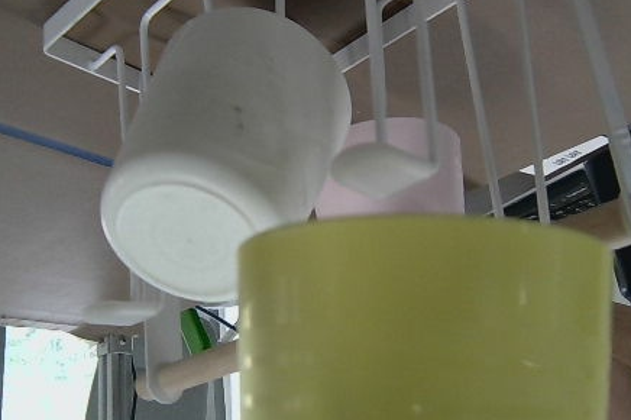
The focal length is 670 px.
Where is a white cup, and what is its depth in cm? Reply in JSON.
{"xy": [223, 151], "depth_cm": 18.4}
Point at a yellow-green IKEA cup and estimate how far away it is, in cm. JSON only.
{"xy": [426, 397], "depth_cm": 10.9}
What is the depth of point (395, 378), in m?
0.109
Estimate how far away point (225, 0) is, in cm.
32.4
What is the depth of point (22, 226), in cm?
52.7
